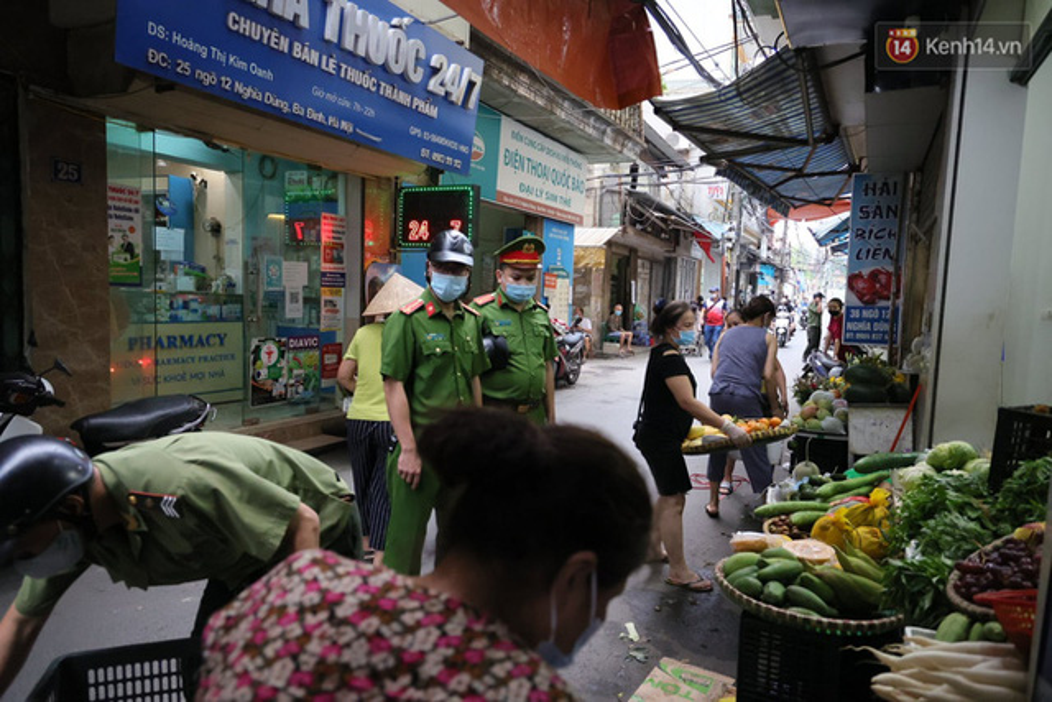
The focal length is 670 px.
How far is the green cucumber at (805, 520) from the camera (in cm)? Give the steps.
Edges: (789, 517), (825, 514)
Physical span ≈ 20.0 cm
Apparent span = sqrt((825 - 789)^2 + (517 - 514)^2) = 36 px
Distance from the camera = focal length * physical span / apparent span = 670 * 20.0 / 36 = 372.2 cm
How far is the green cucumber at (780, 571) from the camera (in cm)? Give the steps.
Edges: (758, 570), (803, 571)
Physical span ≈ 18.1 cm
Apparent span = sqrt((803 - 758)^2 + (571 - 570)^2) = 45 px
Distance from the camera = focal length * physical span / apparent span = 670 * 18.1 / 45 = 269.5 cm
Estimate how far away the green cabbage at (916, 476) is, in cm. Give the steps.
Edges: (893, 487), (932, 468)
Physical span ≈ 22.5 cm
Apparent span = sqrt((932 - 893)^2 + (487 - 468)^2) = 43 px
Distance from the camera = focal length * physical span / apparent span = 670 * 22.5 / 43 = 350.6 cm
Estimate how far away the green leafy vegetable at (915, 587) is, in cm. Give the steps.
Edges: (921, 556), (921, 626)
Physical span ≈ 24.5 cm
Apparent span = 626 - 556 = 70 px
Distance from the camera = focal length * physical span / apparent span = 670 * 24.5 / 70 = 234.5 cm
